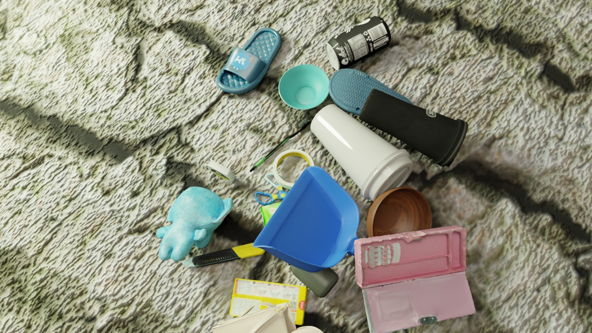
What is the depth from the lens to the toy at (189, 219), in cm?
90.3
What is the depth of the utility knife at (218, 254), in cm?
91.6
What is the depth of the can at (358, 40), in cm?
102.7
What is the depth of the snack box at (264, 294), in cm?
87.1
